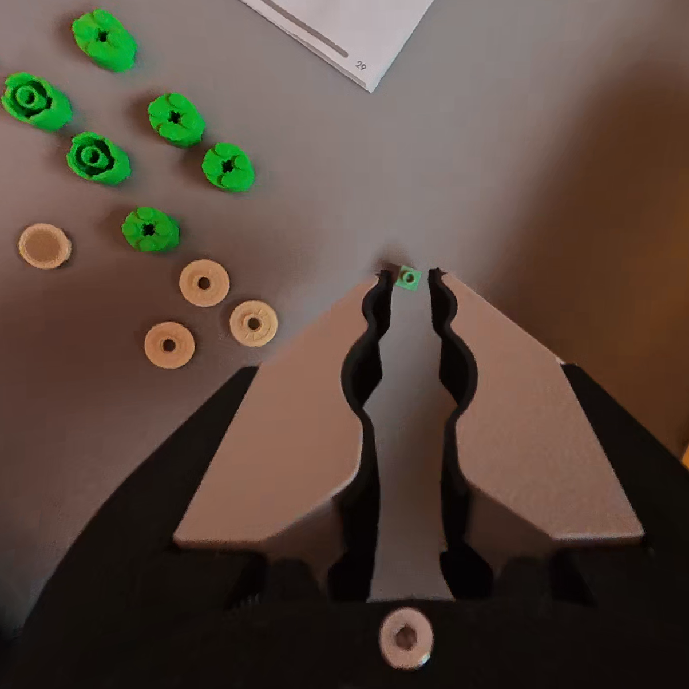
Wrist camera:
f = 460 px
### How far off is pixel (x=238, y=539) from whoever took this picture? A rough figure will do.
7 centimeters

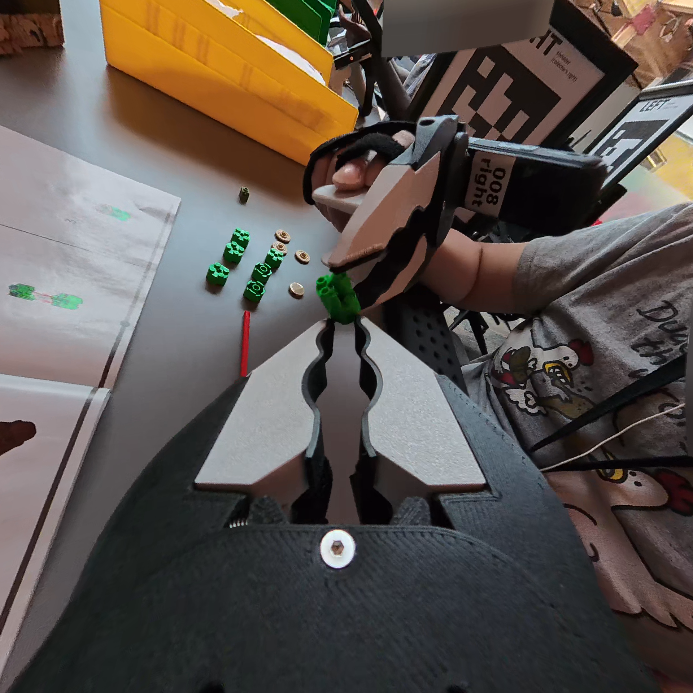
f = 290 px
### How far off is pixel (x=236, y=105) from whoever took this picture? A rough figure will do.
36 centimeters

